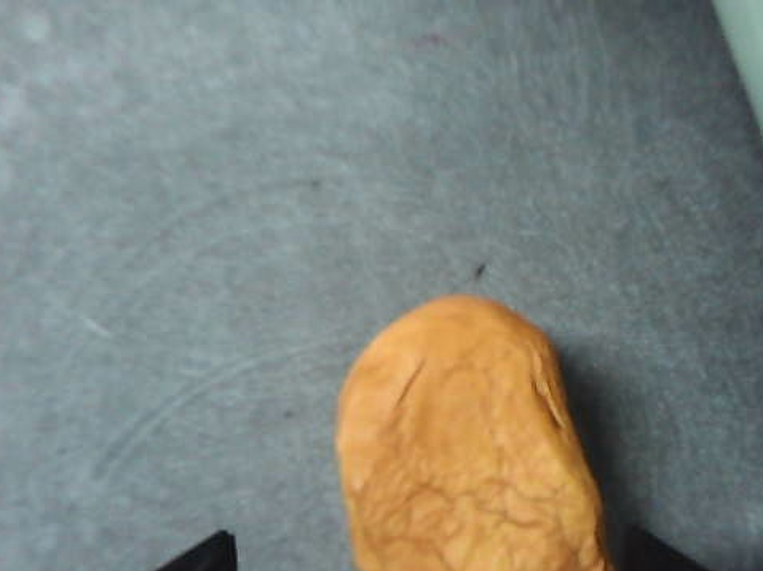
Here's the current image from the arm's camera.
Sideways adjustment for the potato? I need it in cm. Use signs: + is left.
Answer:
-0.7
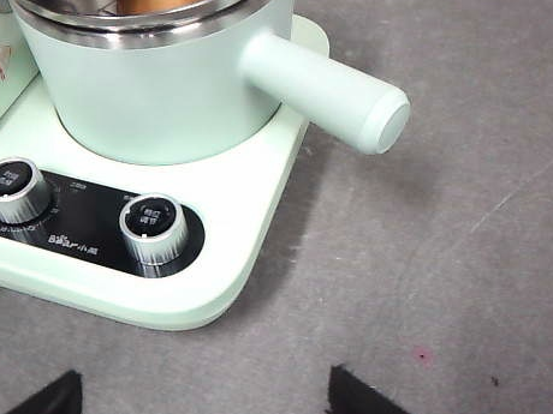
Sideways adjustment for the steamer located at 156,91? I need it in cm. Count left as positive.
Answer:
2.3
